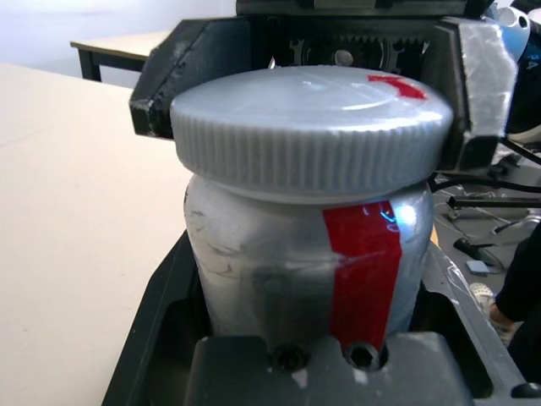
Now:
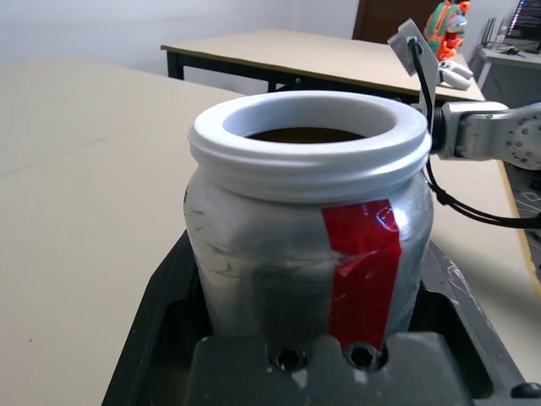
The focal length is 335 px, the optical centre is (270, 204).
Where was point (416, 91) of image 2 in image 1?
hidden
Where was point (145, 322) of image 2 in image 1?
on the gripper
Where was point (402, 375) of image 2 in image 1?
on the gripper
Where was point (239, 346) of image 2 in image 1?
on the gripper
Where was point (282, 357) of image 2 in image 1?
on the gripper
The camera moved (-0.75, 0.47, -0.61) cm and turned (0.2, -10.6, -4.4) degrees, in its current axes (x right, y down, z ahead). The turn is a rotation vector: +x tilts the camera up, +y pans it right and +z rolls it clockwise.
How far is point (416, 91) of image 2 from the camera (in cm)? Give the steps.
In image 1: hidden, so can't triangulate
Depth ~ 93.0 cm
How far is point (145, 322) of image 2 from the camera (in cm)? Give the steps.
In image 1: it moves with the camera, so can't triangulate
Depth ~ 7.5 cm
